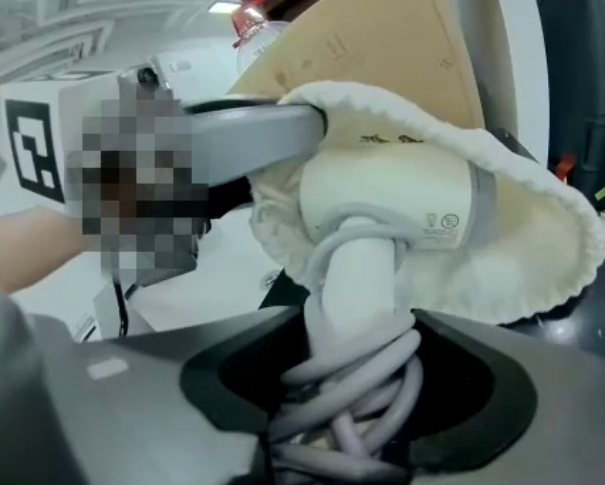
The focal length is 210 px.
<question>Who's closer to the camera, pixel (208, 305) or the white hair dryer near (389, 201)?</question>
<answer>That would be the white hair dryer near (389, 201).</answer>
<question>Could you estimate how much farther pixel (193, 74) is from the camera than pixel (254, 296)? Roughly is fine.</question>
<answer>Around 185 centimetres, I think.</answer>
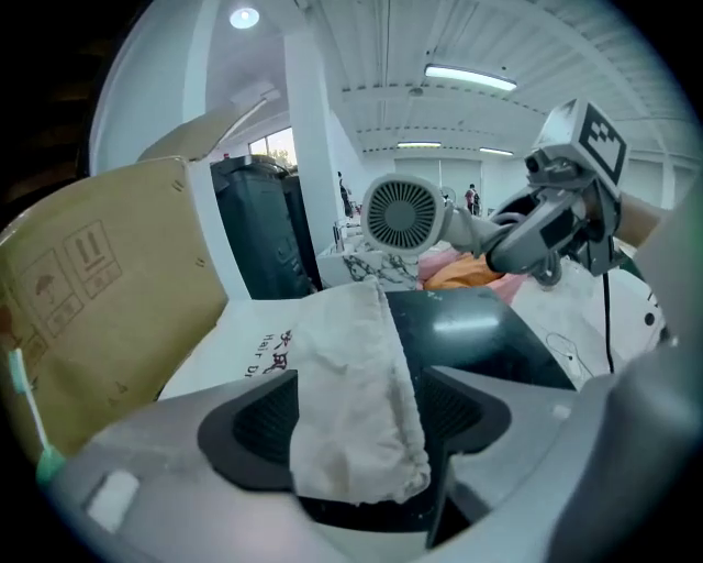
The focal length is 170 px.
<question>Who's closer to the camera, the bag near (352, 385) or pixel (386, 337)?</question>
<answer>That would be the bag near (352, 385).</answer>
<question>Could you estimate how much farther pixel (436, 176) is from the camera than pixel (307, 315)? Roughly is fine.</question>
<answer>Around 360 centimetres, I think.</answer>
